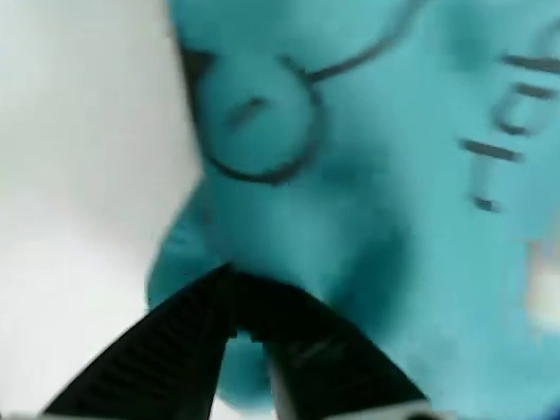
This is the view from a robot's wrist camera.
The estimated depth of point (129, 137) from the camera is 0.213 m.
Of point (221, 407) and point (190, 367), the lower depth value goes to point (190, 367).
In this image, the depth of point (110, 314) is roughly 0.216 m.
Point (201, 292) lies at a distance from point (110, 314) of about 0.117 m.
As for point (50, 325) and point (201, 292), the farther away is point (50, 325).
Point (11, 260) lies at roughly 0.217 m from the camera.
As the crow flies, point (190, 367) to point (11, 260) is 0.163 m.
